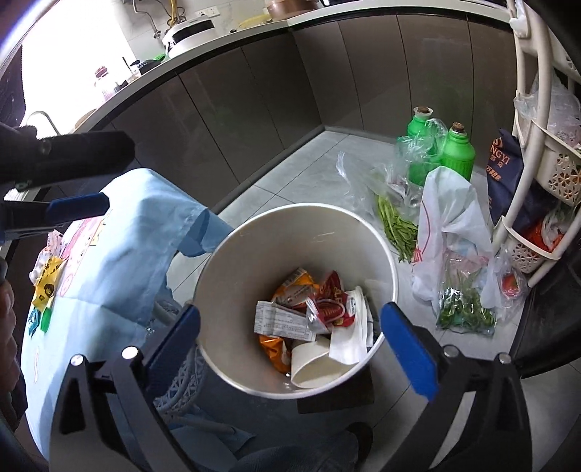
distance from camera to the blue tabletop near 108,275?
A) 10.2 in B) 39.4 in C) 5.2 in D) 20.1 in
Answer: C
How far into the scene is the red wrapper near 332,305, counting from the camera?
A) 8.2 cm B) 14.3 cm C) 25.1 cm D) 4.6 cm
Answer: C
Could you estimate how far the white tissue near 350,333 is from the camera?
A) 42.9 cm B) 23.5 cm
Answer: B
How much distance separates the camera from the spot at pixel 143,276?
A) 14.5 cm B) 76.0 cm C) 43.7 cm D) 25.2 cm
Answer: A
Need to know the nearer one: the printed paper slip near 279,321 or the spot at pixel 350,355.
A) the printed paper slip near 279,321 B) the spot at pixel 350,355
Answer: B
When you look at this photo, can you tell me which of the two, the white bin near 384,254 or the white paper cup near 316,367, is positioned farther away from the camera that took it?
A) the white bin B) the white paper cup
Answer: B
